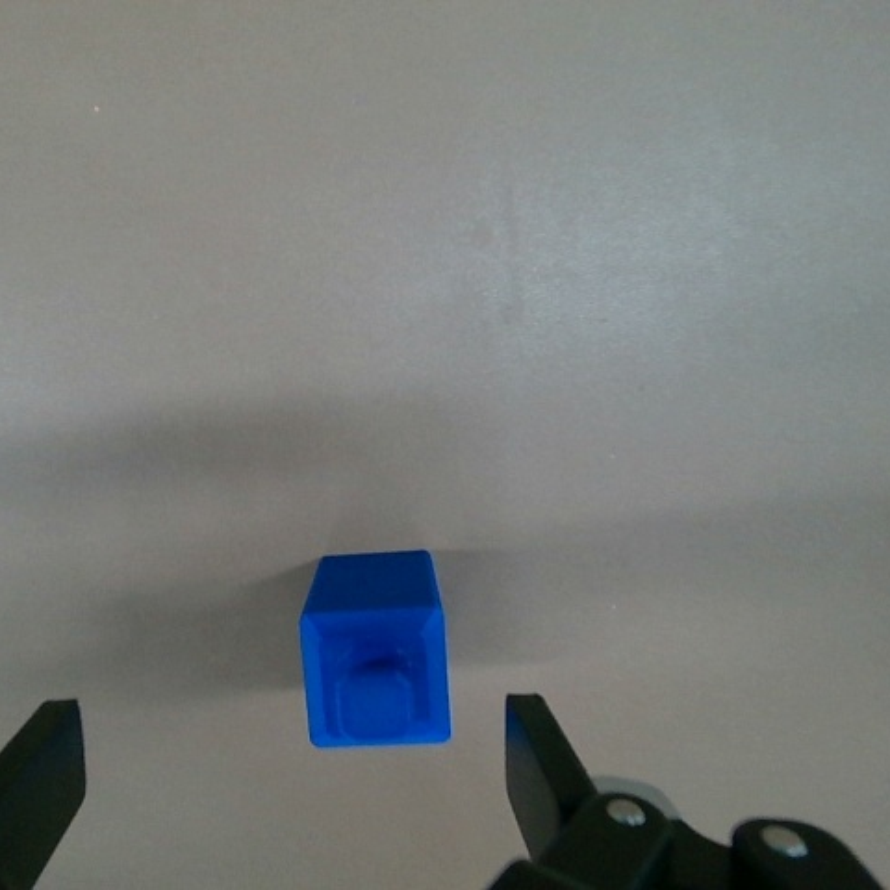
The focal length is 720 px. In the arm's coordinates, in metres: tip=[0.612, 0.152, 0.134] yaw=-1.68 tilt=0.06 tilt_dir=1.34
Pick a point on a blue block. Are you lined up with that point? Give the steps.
Blue block: pixel (371, 620)
Going straight down, the gripper lands at: (345, 534)
Error right in the image ≈ 0.012 m
Error up in the image ≈ -0.012 m
Image right, in the arm's axes = (cos(yaw), sin(yaw)) = (cos(-1.68), sin(-1.68)) = (-0.109, -0.994)
Image up, in the arm's axes = (-sin(yaw), cos(yaw)) = (0.994, -0.109)
Move = error right * image right + error up * image up = 0.012 * (-0.109, -0.994) + (-0.012) * (0.994, -0.109) = (-0.013, -0.011) m
Goal = tip + move = (0.612, 0.152) + (-0.013, -0.011) = (0.599, 0.141) m
Length of the move = sqrt((-0.013)^2 + (-0.011)^2) = 0.017 m
Lined up (within 0.02 m)? 0.017 < 0.02, so yes
